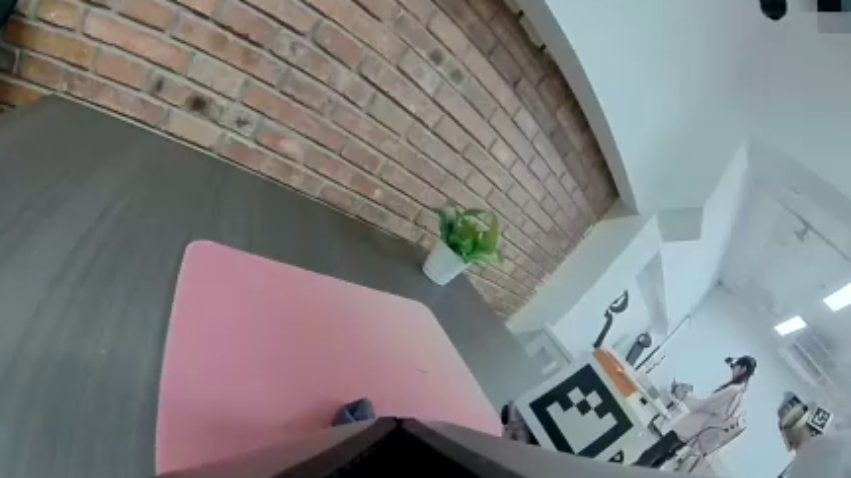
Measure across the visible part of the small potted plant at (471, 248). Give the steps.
True size ≈ 16.2 cm
Endpoints: (436, 242), (499, 253)
Size in the image = √((499 − 436)² + (253 − 242)²) = 64 px
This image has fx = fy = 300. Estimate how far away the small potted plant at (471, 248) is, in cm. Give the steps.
Distance = focal length × true size / size in the image = 300 × 16.2 / 64 = 75.9 cm
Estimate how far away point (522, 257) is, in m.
1.212
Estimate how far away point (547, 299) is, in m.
1.391
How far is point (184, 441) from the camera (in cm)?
17.0
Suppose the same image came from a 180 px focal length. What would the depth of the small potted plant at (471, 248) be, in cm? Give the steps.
Distance = focal length × true size / size in the image = 180 × 16.2 / 64 = 45.6 cm
